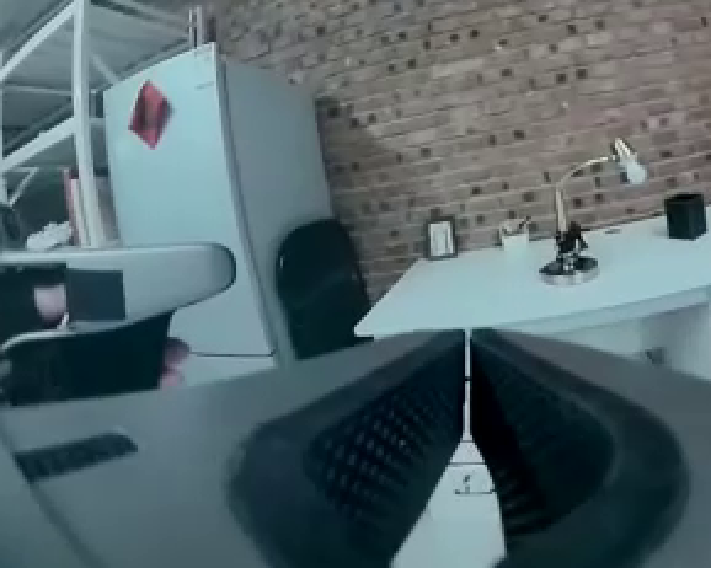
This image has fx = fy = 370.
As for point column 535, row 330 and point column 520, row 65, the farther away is point column 520, row 65.
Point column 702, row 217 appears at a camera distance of 74.7 cm.
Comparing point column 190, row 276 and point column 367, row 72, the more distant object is point column 367, row 72.
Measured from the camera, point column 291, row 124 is 121.0 cm away.
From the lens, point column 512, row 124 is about 114.5 cm away.
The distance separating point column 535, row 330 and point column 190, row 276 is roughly 75.2 cm.
